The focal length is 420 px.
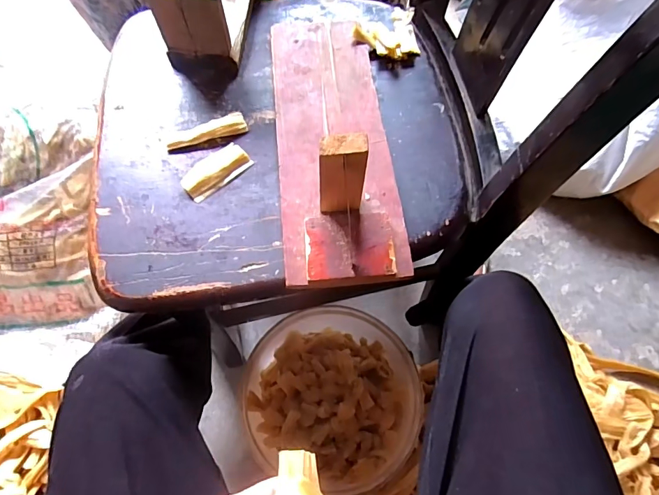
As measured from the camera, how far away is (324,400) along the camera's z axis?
0.577 meters

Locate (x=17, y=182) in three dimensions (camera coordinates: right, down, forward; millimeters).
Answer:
(-535, -111, 720)

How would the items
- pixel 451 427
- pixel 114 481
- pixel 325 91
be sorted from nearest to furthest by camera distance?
pixel 114 481 → pixel 451 427 → pixel 325 91

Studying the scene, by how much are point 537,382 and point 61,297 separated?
76.9cm

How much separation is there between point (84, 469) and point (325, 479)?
33.7cm

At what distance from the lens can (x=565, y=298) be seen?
2.701 feet

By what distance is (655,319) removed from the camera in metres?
0.813

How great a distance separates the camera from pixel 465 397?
0.344m

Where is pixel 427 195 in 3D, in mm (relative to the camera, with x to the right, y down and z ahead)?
(102, -54, 437)

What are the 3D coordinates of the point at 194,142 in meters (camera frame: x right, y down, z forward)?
(-0.149, -0.116, 0.465)

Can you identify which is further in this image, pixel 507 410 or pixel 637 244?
pixel 637 244

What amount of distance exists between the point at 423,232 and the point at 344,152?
0.133m

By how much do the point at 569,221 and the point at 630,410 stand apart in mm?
397

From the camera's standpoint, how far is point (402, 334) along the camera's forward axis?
30.66 inches

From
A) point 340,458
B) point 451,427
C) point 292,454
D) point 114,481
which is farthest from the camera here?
point 340,458

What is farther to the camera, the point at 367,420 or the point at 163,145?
the point at 367,420

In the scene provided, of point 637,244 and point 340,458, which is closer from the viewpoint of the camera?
point 340,458

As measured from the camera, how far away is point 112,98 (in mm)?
498

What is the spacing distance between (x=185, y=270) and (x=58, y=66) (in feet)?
1.948

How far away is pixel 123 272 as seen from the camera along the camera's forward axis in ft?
1.325

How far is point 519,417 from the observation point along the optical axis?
317mm

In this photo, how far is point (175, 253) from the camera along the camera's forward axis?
41.3 centimetres

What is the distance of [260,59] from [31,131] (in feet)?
1.512
